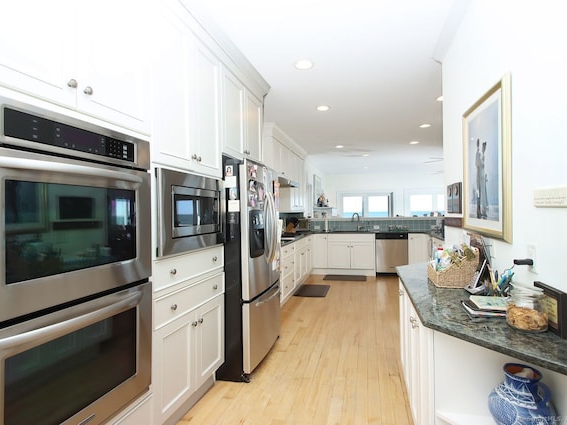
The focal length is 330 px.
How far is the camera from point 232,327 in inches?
96.2

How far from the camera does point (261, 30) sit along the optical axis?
7.54 feet

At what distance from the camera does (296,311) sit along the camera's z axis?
415 centimetres

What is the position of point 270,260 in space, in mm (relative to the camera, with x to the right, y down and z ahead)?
(-109, 402, 2765)

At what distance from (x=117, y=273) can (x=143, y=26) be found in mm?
1178

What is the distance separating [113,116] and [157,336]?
3.53 ft

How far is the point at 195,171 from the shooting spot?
2.04 metres

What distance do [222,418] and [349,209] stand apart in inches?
389

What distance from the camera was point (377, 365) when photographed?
265cm

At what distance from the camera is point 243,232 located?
96.5 inches

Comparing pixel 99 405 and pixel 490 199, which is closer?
pixel 99 405

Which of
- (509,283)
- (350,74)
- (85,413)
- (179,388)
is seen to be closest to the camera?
(85,413)

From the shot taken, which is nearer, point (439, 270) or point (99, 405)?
point (99, 405)

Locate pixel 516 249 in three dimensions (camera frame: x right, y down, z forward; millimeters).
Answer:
(1052, 167, 1495)

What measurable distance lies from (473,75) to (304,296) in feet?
12.0

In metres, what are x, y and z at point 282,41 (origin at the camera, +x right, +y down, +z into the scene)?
(-0.01, -1.26, 2.44)

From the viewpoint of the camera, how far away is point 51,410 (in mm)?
1123

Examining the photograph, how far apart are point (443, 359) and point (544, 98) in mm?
1064

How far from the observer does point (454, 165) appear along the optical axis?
244cm

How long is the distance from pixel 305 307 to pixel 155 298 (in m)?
2.93

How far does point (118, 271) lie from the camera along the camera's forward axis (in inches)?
54.9

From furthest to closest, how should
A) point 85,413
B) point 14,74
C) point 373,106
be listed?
point 373,106 → point 85,413 → point 14,74

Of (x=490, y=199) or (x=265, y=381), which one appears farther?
(x=265, y=381)
